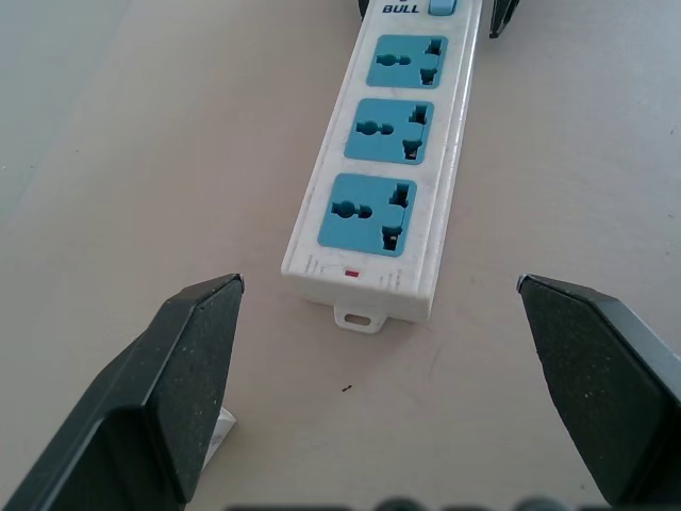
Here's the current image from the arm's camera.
[request] Estimate, in the real 3D scene, the distance from point x=325, y=237 to point x=162, y=246. Use inches. Number only.
[reply] 4.2
[request] Judging by depth only, is point x=620, y=328 nearer to the viewer than point x=325, y=237?
[reply] yes
[request] Camera distance of point x=587, y=91 (inches)? Number only.
[reply] 8.4
[request] What depth would a depth sensor at the camera report for point x=537, y=326 (inches)? Number only.
[reply] 3.8
[request] Give me the depth of point x=4, y=283. Use inches. Number only.
[reply] 9.0
